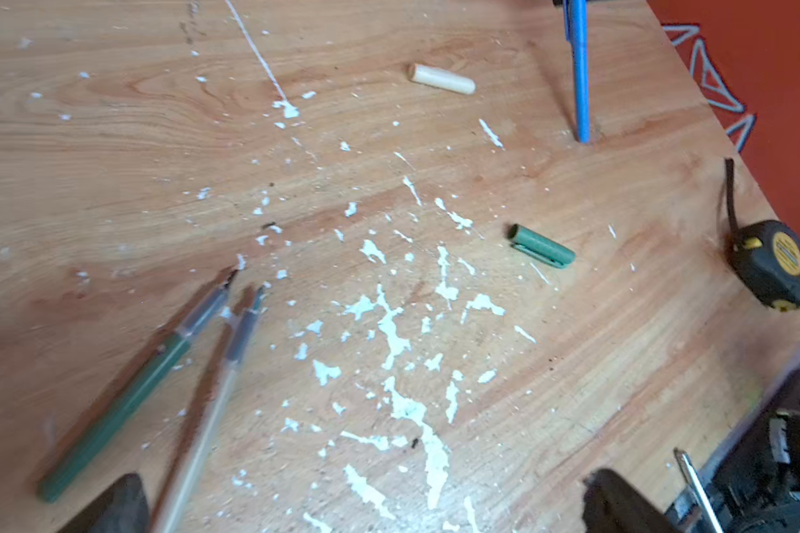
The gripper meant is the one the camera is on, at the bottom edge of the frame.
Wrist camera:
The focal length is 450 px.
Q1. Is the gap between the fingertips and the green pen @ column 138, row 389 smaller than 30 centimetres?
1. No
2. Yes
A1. 2. Yes

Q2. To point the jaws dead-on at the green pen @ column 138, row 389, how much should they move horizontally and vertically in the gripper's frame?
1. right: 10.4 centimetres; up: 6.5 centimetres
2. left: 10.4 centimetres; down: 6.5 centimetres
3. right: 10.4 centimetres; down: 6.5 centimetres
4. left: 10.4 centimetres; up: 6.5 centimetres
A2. 2. left: 10.4 centimetres; down: 6.5 centimetres

